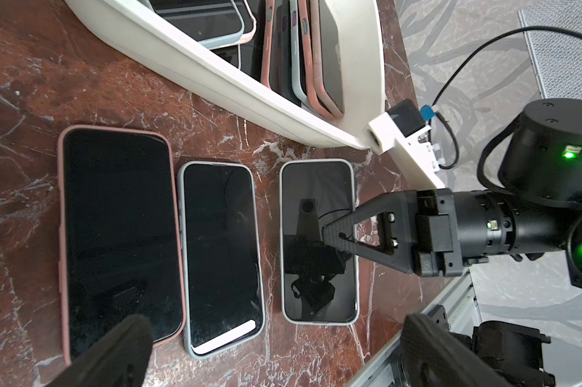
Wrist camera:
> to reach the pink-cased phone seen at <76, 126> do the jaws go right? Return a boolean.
false
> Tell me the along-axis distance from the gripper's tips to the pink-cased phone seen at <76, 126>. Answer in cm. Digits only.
11.5
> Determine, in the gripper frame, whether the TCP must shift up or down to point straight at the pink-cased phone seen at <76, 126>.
up
